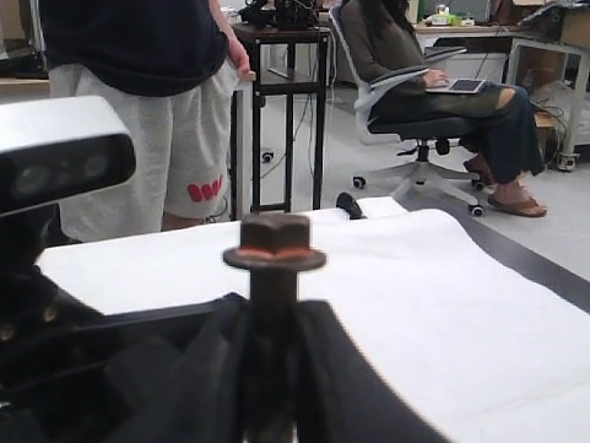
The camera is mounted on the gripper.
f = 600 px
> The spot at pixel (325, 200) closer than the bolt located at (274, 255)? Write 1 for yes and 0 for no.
0
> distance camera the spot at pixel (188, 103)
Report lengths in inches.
about 43.3 inches
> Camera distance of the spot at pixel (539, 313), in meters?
about 0.600 meters
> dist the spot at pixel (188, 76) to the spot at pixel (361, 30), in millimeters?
about 1589 millimeters
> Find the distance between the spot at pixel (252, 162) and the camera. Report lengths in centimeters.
about 206.2 centimeters
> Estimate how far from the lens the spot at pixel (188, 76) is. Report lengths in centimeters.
about 104.6 centimeters
